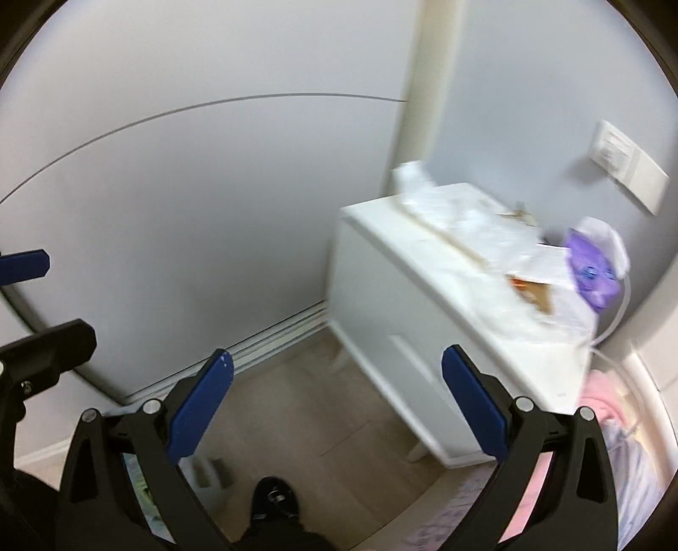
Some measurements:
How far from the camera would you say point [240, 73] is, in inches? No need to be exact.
Point [240, 73] sits about 9 in away.
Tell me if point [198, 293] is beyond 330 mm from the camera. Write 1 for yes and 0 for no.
1
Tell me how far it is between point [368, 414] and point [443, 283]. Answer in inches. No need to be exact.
~21 in
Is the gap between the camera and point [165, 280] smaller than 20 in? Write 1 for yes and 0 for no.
1
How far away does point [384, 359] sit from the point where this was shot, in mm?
403 mm or so.
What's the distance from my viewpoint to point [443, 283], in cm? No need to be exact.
I'd estimate 26 cm.
